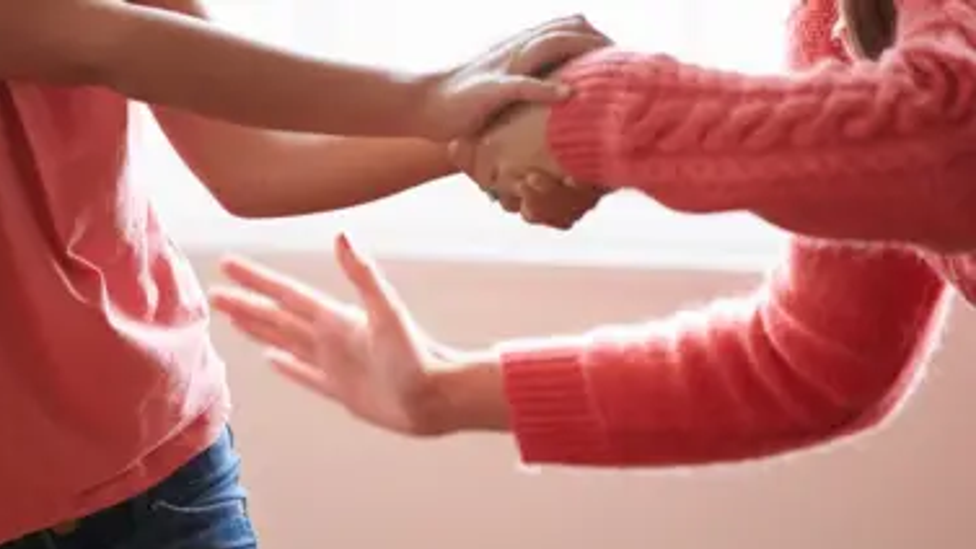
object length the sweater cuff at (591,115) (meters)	0.09
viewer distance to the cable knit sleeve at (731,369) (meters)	1.93
